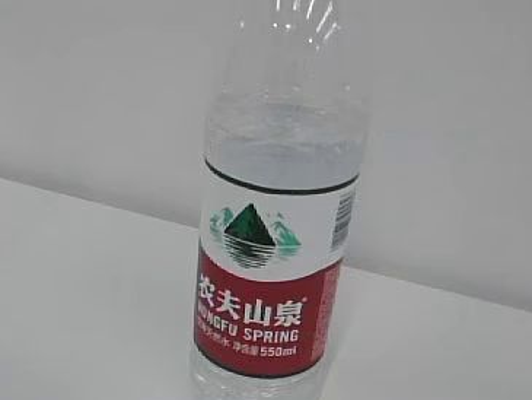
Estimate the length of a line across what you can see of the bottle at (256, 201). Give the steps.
Actual size ≈ 5.8 cm
Opposite edges: (204, 198), (351, 207)
Size in the image = √((351 − 204)² + (207 − 198)²) = 147 px
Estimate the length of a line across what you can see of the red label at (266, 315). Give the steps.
Actual size ≈ 5.8 cm
Opposite edges: (196, 309), (328, 322)
Size in the image = √((328 − 196)² + (322 − 309)²) = 133 px
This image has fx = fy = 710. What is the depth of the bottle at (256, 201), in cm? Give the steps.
Distance = focal length × actual size / size in the image = 710 × 5.8 / 147 = 28.0 cm
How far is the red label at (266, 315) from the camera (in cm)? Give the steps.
Distance = focal length × actual size / size in the image = 710 × 5.8 / 133 = 31.0 cm
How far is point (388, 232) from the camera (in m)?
0.467
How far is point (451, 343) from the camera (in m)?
0.406
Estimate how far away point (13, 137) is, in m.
0.550
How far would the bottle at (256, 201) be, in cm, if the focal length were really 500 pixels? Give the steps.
Distance = focal length × actual size / size in the image = 500 × 5.8 / 147 = 19.7 cm
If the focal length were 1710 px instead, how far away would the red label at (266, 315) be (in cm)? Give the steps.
Distance = focal length × actual size / size in the image = 1710 × 5.8 / 133 = 74.6 cm
